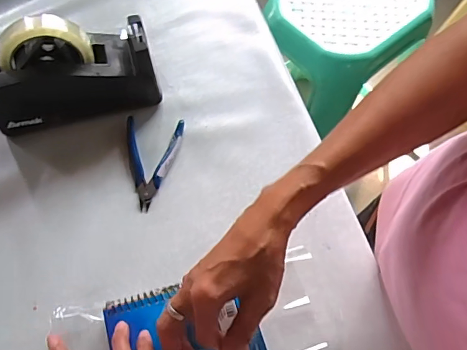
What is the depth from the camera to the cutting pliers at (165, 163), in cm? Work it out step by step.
Edges: (181, 120), (141, 211)
Physical span across the view ~ 11.7 cm
Span in the image = sqrt((181 - 141)**2 + (211 - 120)**2) = 99 px
Focal length ~ 430 px
Depth = focal length * physical span / span in the image = 430 * 11.7 / 99 = 50.8 cm
